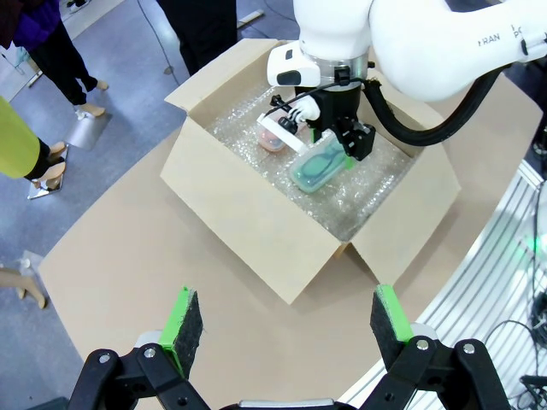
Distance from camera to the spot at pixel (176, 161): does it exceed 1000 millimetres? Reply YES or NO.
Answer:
NO
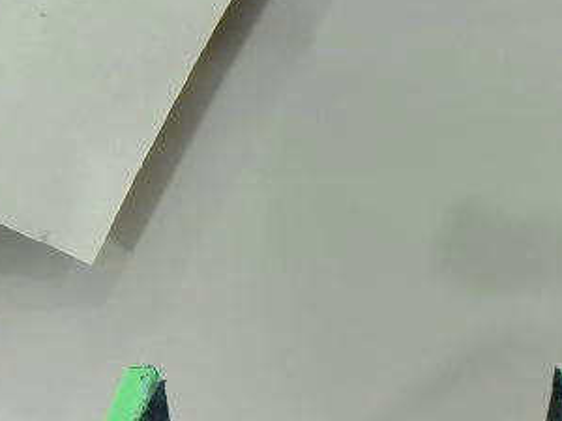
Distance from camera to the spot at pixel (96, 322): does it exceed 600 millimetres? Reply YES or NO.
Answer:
NO
